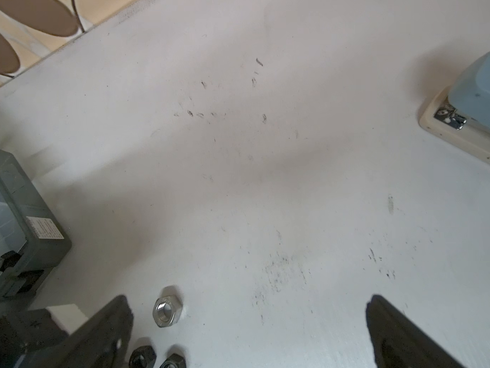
Operator: Report the distance the silver nut at 168,306 lies ahead of the fingertips along the gripper's heading.
Robot: Estimated 9.4 cm.
Operator: Give the fingertip-relative position of the black nut at 142,358, gripper frame.
Robot: To get to the black nut at 142,358: 10.0 cm to the left, 15.9 cm down and 6.6 cm forward.
Operator: Say whether the arm needs to shift left or right to align with the silver nut at 168,306.
Robot: Left, I think.
